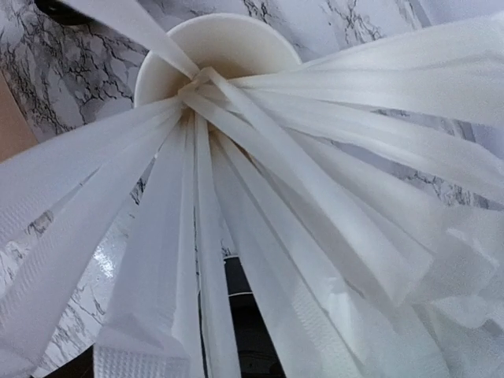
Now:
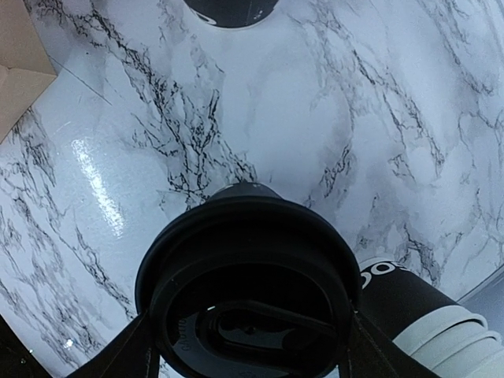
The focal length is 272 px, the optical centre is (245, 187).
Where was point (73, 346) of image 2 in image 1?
out of view
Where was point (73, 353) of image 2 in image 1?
out of view
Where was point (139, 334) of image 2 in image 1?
on the gripper
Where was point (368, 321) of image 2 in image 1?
on the gripper
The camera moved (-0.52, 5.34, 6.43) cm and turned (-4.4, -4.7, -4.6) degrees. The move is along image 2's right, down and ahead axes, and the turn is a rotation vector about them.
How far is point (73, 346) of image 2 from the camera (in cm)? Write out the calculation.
Match in image 1: out of view, so can't triangulate
Estimated depth: about 23.1 cm
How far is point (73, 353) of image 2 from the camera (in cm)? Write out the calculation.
Match in image 1: out of view, so can't triangulate
Estimated depth: about 23.4 cm
